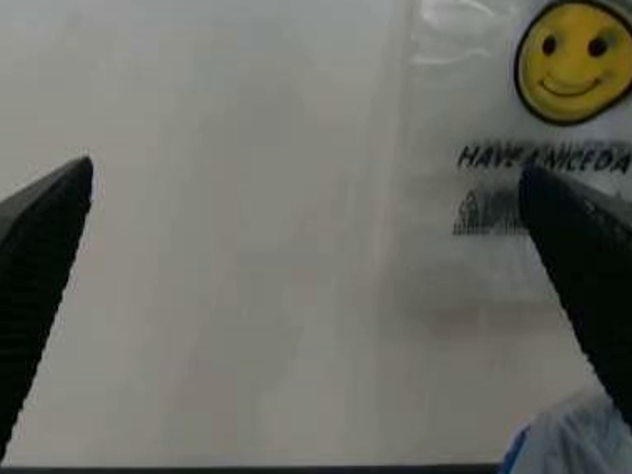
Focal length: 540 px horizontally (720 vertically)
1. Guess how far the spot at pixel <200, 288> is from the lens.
55.1 cm.
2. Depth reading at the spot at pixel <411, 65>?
47.9 cm.
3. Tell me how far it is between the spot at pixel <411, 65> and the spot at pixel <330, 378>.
27.1 cm.
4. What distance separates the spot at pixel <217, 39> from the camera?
47.6 cm.
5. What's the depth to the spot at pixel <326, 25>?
48.6 cm.
